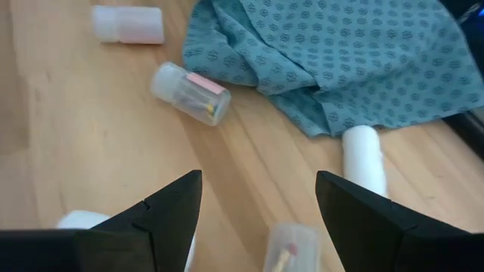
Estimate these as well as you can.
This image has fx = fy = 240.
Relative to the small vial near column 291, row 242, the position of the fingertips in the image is higher.
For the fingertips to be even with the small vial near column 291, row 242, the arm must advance 27mm.
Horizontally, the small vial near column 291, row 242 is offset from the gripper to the right.
